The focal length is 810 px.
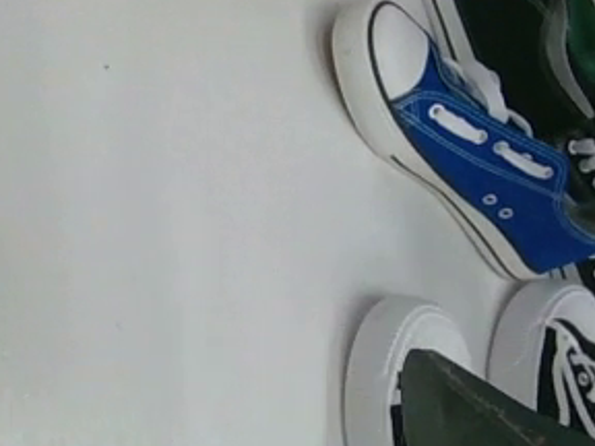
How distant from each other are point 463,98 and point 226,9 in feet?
0.554

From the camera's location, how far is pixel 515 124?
1.844 feet

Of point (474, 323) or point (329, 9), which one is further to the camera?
point (474, 323)

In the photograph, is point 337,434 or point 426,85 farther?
point 426,85

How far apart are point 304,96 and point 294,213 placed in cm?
7.8

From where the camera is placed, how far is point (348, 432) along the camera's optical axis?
18.33 inches

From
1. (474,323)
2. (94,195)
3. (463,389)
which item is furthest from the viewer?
(474,323)

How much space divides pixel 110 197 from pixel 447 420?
28.9 cm

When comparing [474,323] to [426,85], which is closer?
[426,85]

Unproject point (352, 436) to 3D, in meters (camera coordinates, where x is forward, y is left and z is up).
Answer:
(0.462, -0.030, -0.122)

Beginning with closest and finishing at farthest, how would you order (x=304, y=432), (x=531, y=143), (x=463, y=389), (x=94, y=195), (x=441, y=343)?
(x=463, y=389), (x=94, y=195), (x=304, y=432), (x=441, y=343), (x=531, y=143)

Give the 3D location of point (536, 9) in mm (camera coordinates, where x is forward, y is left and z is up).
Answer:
(603, -165, 150)

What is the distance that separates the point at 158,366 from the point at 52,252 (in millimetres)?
77

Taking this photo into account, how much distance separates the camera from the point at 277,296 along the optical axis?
0.454m

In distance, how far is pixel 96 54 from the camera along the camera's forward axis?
39.8 centimetres

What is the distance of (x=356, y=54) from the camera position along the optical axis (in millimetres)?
505

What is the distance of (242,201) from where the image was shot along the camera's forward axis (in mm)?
450

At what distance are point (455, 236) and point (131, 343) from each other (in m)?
0.292

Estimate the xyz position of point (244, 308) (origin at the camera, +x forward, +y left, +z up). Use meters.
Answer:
(0.434, 0.029, -0.046)

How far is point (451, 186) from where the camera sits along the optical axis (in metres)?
0.561

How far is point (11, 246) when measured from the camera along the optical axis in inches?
13.48

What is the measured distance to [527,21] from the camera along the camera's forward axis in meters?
0.604

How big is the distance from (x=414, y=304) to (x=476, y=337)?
12.0 cm
